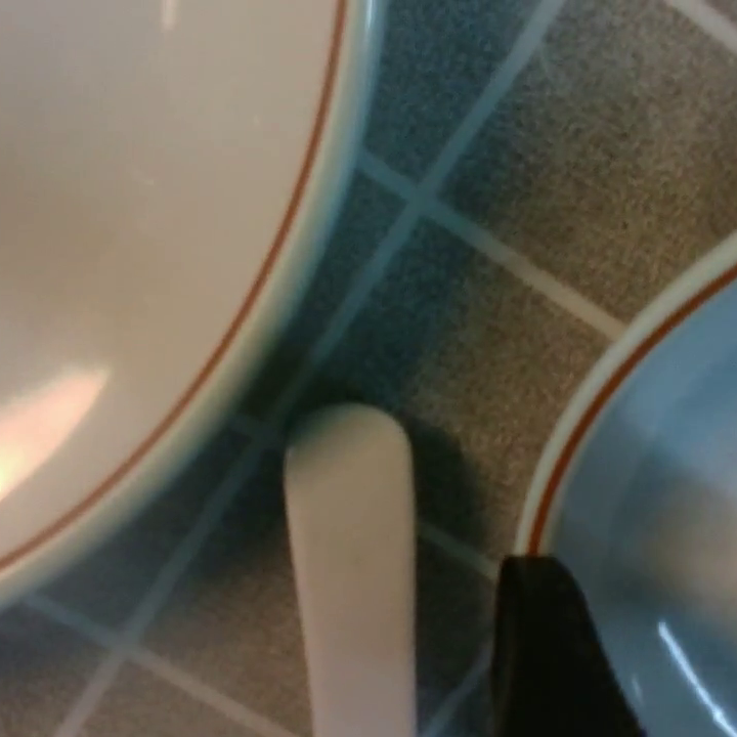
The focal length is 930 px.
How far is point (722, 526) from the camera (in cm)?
13.5
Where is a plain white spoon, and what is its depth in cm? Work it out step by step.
Pixel: (349, 482)
Edge pixels: (296, 573), (413, 570)
Apparent size = √((413 − 296)² + (573 − 570)²) = 117 px
Physical size ≈ 1.6 cm
Depth = focal length × physical size / apparent size = 930 × 1.6 / 117 = 12.7 cm
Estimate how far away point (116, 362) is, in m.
0.112
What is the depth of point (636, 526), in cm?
13.5
